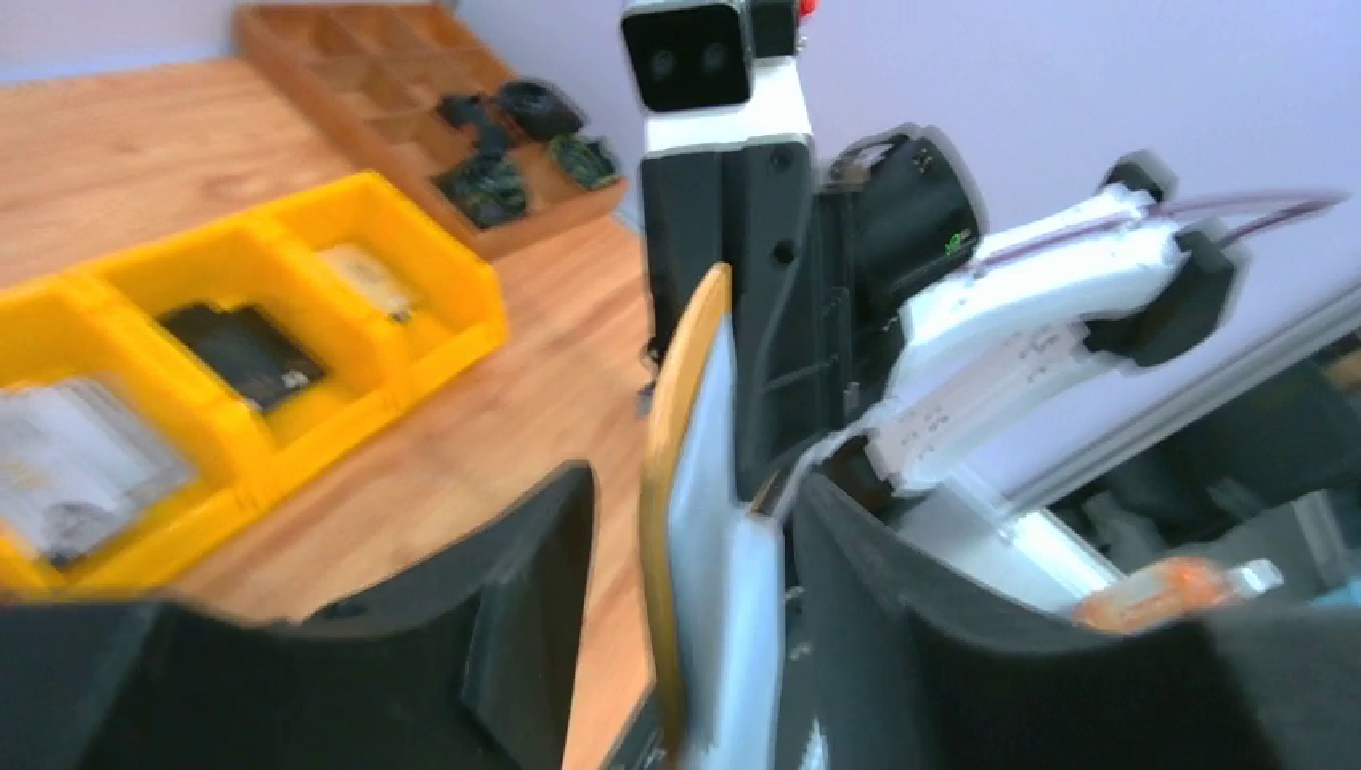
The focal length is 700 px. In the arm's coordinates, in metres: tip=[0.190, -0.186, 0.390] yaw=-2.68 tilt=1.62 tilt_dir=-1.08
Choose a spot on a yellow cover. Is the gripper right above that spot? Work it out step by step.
Yellow cover: pixel (674, 482)
Where the gripper would land: below the image
Offset right in the image: about -0.014 m
Offset up in the image: about -0.020 m (measured in the arm's xy plane; from this camera angle, the point appears above the landing spot)
Image right, in the arm's axes = (cos(yaw), sin(yaw)) = (cos(-2.68), sin(-2.68)) = (-0.895, -0.445)
Image up, in the arm's axes = (-sin(yaw), cos(yaw)) = (0.445, -0.895)
Move = offset right * image right + offset up * image up = -0.014 * (-0.895, -0.445) + (-0.020) * (0.445, -0.895) = (0.004, 0.024) m
Target = tip + move = (0.190, -0.186) + (0.004, 0.024) = (0.194, -0.162) m
Length of the move = sqrt(0.004^2 + 0.024^2) = 0.024 m
Lined up (within 0.02 m)? 0.024 >= 0.02, so no
